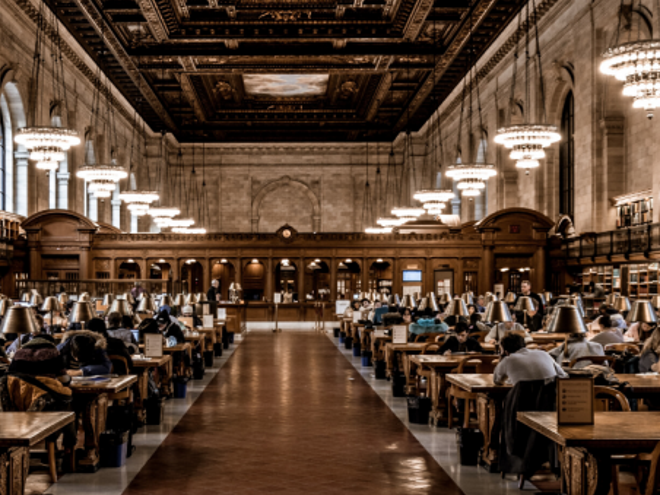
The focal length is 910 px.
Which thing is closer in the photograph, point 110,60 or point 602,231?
point 602,231

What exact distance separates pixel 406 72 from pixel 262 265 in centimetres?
866

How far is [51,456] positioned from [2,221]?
2087 centimetres

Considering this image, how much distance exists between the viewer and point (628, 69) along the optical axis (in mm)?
13040

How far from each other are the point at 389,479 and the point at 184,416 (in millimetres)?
3854

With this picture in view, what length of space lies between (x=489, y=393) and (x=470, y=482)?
69 cm

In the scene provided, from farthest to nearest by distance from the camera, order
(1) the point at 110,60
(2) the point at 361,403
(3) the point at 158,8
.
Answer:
1. (1) the point at 110,60
2. (3) the point at 158,8
3. (2) the point at 361,403

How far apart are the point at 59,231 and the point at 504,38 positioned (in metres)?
14.7

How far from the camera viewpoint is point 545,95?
26.9 meters

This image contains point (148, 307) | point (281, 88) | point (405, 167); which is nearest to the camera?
point (148, 307)

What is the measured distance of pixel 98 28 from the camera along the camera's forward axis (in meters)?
23.5

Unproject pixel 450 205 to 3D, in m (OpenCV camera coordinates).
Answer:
(5.34, -1.90, 41.09)

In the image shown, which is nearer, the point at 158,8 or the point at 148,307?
the point at 148,307

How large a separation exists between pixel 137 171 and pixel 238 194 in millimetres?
5138

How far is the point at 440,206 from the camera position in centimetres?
2896

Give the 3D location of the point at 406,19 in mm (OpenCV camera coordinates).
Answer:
(1882, -5632, 22637)

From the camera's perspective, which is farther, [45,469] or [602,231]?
[602,231]

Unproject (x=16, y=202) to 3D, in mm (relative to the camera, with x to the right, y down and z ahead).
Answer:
(-9849, -1423, 28206)

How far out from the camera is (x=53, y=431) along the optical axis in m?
5.12

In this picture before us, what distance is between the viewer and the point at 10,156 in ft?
90.0

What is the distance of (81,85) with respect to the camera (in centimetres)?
3129

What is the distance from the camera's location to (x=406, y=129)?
40.1m

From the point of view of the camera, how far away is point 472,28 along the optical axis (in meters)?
23.6
